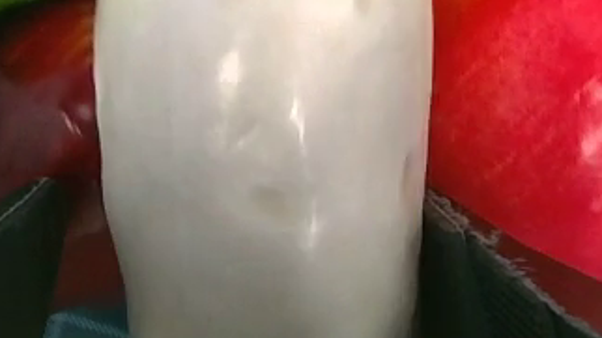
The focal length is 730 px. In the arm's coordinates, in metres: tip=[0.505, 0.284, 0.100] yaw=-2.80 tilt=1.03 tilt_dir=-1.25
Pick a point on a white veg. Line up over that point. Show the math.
White veg: at (264, 8)
Going straight down, the gripper lands at: (226, 199)
Error right in the picture: about 0.004 m
Error up in the picture: about 0.023 m
Picture right, in the arm's axes = (cos(yaw), sin(yaw)) = (cos(-2.80), sin(-2.80)) = (-0.942, -0.335)
Picture up, in the arm's axes = (-sin(yaw), cos(yaw)) = (0.335, -0.942)
Move = error right * picture right + error up * picture up = 0.004 * (-0.942, -0.335) + 0.023 * (0.335, -0.942) = (0.004, -0.023) m
Target = tip + move = (0.505, 0.284) + (0.004, -0.023) = (0.509, 0.261) m
Length of the move = sqrt(0.004^2 + (-0.023)^2) = 0.023 m
Lined up before the move (within 0.02 m)? 0.023 >= 0.02, so no
